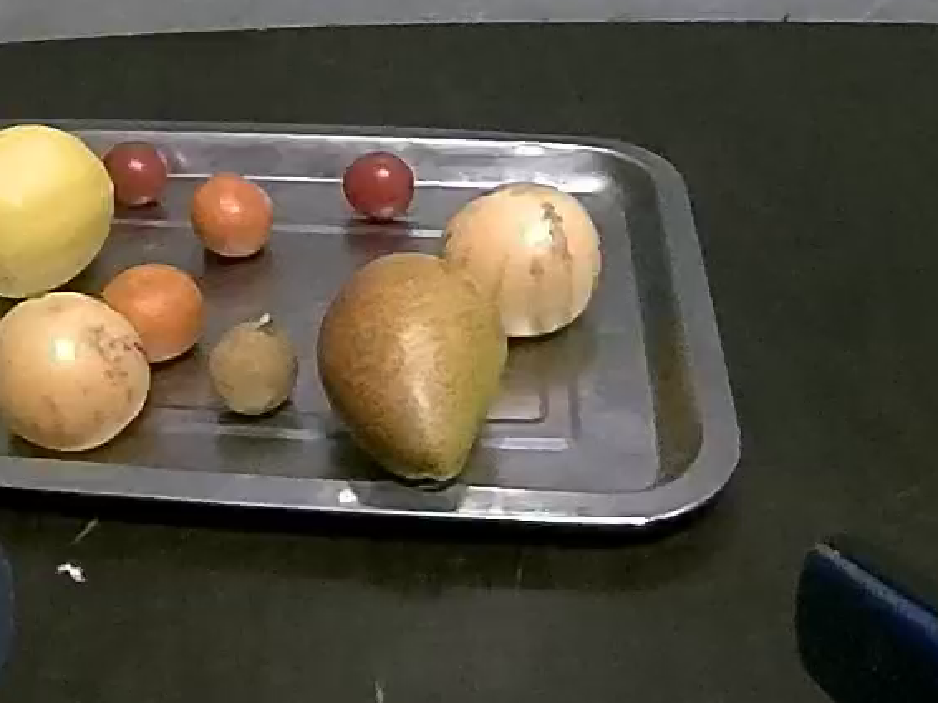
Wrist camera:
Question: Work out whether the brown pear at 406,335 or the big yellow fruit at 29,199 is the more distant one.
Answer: the big yellow fruit

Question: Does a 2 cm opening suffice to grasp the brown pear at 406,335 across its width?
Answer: no

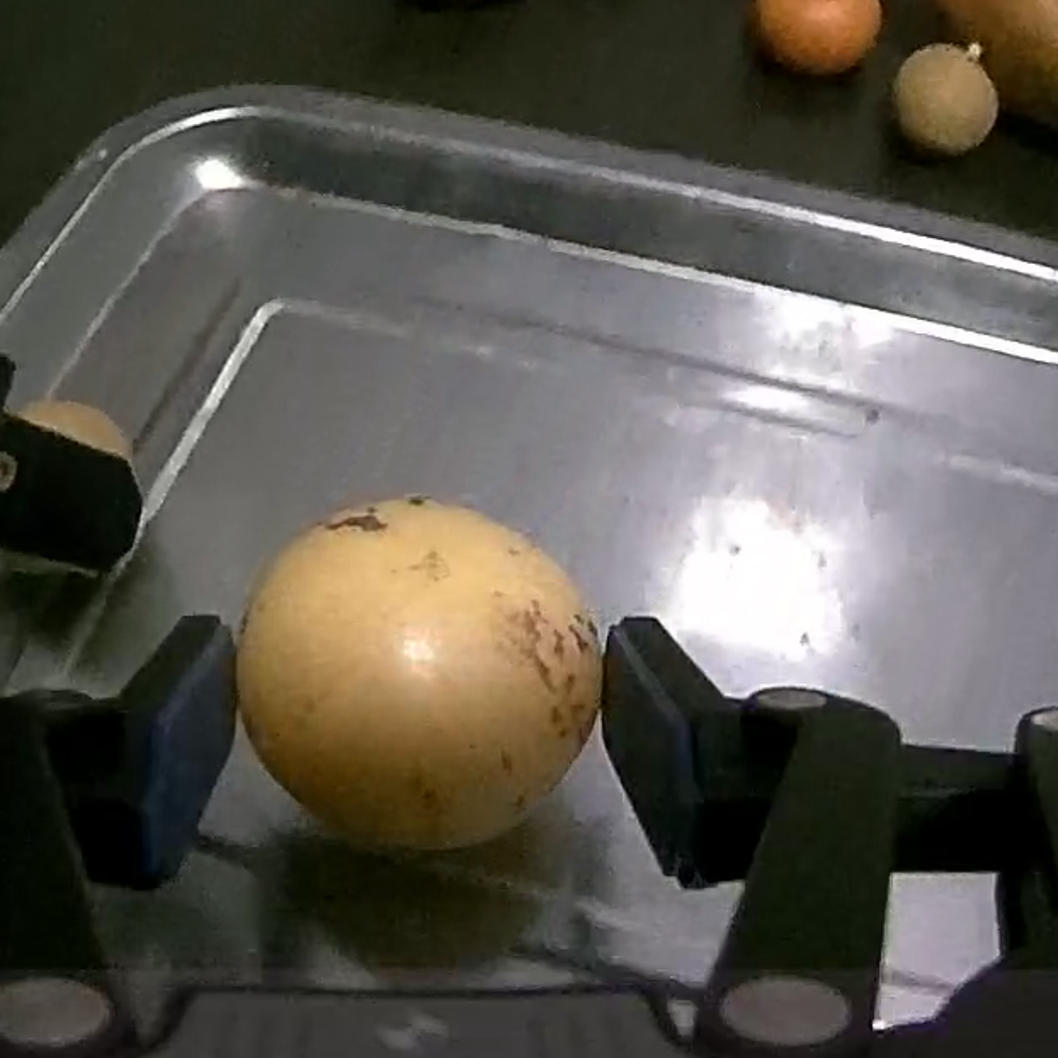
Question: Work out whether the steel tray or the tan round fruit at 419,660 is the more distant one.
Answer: the steel tray

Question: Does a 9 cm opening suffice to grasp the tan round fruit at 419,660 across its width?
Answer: yes

